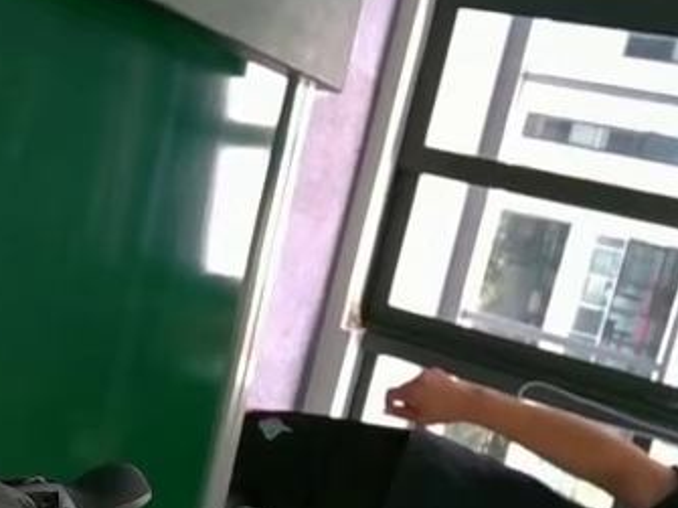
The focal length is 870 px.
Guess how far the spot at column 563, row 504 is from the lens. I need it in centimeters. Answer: 107 cm
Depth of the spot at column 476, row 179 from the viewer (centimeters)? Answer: 282 cm
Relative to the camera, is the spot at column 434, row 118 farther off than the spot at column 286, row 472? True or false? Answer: true
